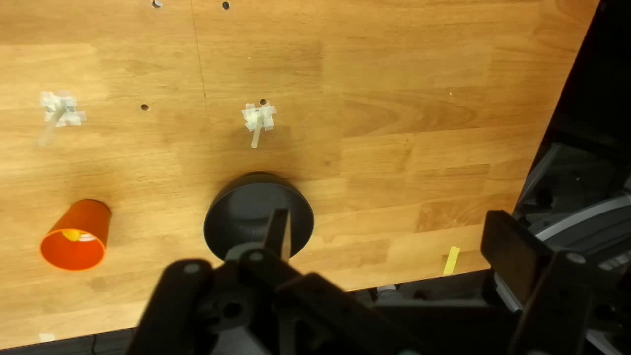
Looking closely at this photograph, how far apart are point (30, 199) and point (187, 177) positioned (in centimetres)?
22.1

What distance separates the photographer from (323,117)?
21.93 inches

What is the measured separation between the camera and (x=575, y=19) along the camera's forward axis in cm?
56.1

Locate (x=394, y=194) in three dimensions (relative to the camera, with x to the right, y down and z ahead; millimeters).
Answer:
(144, 28, 672)

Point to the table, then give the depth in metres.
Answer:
[419, 173], 0.657 metres

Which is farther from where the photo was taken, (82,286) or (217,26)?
(82,286)

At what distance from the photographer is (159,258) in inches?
25.02

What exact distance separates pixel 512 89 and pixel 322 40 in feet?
1.113

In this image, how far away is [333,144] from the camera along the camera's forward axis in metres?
0.587

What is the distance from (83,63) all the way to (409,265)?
68.4 cm

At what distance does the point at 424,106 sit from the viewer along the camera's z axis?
585 mm

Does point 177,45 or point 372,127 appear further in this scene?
point 372,127

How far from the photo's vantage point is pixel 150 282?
66.0cm

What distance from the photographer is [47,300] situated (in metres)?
0.632

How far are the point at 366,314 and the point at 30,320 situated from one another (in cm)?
80.2

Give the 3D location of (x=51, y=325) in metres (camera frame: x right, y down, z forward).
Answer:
(-0.488, 0.268, 0.664)

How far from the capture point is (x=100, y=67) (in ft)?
1.490

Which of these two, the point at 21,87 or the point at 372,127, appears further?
the point at 372,127
